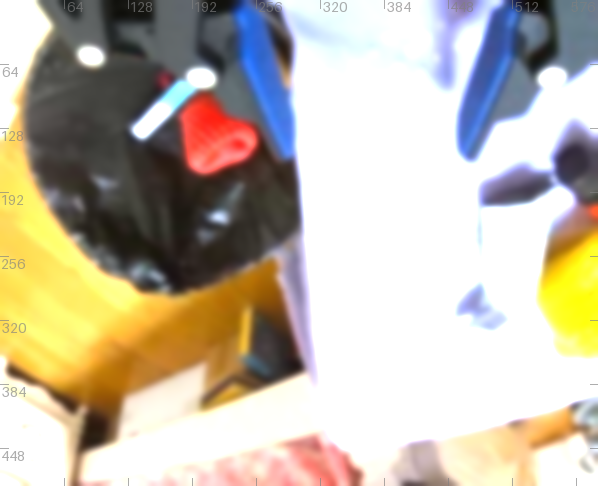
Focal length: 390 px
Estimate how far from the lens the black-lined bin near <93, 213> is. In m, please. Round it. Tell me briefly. Estimated at 0.33m.
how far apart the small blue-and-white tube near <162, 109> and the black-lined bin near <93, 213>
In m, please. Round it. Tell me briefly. Approximately 0.11m.
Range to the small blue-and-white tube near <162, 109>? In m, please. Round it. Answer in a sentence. That's 0.33m.
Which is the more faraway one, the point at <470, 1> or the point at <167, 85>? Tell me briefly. The point at <167, 85>.
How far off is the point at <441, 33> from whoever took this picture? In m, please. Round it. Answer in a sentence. It's roughly 0.11m from the lens.
